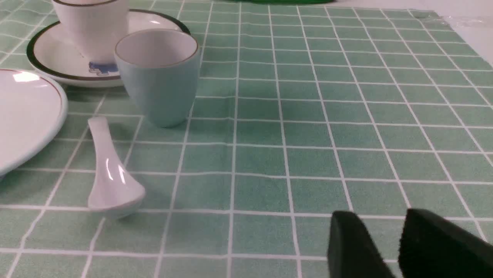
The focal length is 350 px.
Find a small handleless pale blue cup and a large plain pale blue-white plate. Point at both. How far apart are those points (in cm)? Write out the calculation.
Small handleless pale blue cup: pixel (160, 81), depth ≈ 29.9 cm
Large plain pale blue-white plate: pixel (27, 112), depth ≈ 34.2 cm
Gap in the image plane ≈ 14.2 cm
Depth gap = 34.2 - 29.9 = 4.3 cm
Total distance = sqrt(gap in the image plane^2 + depth gap^2) = sqrt(14.2^2 + 4.3^2) = 14.8 cm
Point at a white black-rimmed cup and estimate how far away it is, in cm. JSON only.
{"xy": [92, 26], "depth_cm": 37.2}
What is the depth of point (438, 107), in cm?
39.3
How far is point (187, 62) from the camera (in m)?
0.30
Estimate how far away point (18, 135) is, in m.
0.32
